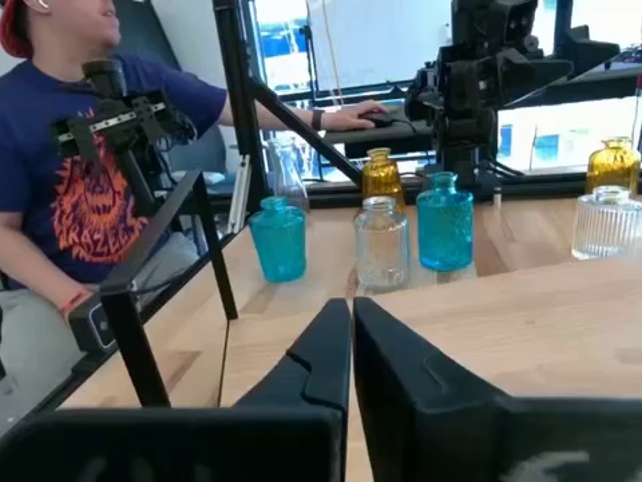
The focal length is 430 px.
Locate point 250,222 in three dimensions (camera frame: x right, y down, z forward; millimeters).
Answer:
(-86, -22, 528)

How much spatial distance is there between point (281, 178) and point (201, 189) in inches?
18.36

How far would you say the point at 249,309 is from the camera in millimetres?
477

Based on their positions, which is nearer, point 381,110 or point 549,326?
point 549,326

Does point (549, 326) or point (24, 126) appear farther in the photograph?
point (24, 126)

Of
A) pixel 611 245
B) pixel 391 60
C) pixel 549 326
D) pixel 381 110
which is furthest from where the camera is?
pixel 391 60

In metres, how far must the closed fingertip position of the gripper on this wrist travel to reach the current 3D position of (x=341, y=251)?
0.489

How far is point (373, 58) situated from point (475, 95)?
9.392ft

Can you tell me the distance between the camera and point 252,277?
553 mm

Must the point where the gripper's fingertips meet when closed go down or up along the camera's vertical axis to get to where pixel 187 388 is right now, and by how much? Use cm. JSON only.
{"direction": "down", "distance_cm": 10.8}

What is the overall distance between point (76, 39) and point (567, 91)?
1.072 m

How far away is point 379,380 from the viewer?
7.6 cm

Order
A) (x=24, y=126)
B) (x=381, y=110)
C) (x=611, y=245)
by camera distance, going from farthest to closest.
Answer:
(x=381, y=110)
(x=24, y=126)
(x=611, y=245)

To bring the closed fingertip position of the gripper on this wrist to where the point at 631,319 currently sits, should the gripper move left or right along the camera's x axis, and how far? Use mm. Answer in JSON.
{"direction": "right", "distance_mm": 215}

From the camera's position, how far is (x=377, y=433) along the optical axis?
7.8 cm

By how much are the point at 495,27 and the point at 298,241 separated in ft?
1.176

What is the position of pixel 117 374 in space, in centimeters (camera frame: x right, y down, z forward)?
(-19.1, 12.4, 39.7)

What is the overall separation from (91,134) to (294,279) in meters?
0.404

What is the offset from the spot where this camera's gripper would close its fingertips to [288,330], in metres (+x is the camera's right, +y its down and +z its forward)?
(-0.034, 0.054, 0.245)

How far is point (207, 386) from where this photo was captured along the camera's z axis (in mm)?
370

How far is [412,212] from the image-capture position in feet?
2.317

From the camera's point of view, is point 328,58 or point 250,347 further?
point 328,58

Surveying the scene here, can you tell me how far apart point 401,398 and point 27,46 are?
0.962 metres

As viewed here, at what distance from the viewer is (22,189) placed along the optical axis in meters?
0.734

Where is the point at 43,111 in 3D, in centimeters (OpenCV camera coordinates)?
(-47.8, -22.2, 72.7)

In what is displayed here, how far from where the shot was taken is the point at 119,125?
2.251 feet

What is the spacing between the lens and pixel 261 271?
1.862 feet
